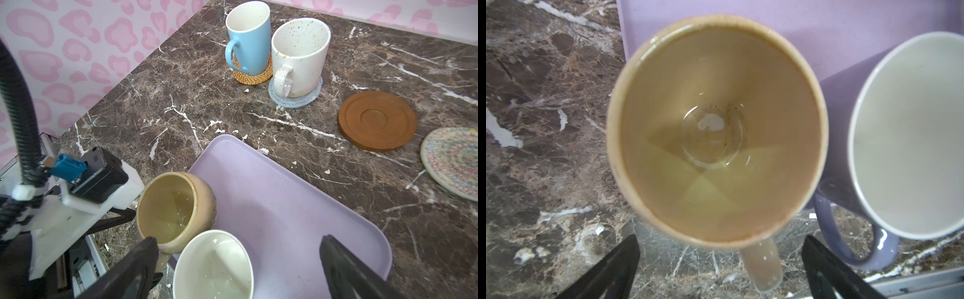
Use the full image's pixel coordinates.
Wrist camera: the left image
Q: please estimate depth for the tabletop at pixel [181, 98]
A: roughly 42.2 centimetres
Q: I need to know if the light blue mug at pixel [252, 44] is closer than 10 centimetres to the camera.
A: no
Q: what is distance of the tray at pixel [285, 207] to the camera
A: roughly 26.4 centimetres
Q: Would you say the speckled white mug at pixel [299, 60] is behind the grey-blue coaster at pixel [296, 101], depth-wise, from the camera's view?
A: no
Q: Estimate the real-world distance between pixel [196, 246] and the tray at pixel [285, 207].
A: roughly 14.0 centimetres
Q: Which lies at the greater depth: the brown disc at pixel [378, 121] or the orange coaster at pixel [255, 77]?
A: the orange coaster
